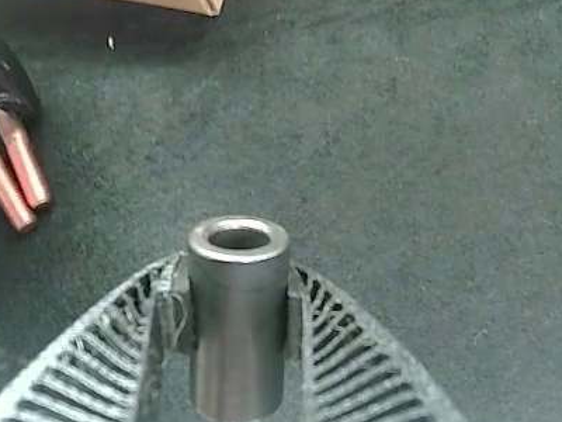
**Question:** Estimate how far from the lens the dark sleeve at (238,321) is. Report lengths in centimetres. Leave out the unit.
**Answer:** 12.4

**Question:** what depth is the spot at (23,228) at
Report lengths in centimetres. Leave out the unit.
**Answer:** 24.9

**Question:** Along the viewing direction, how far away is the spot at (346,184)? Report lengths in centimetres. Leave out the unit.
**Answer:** 23.8

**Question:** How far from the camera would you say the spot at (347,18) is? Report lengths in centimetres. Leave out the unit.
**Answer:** 25.2

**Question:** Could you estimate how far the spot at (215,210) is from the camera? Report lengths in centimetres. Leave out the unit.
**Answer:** 24.3

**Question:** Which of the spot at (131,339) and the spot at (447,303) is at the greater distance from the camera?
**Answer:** spot at (447,303)

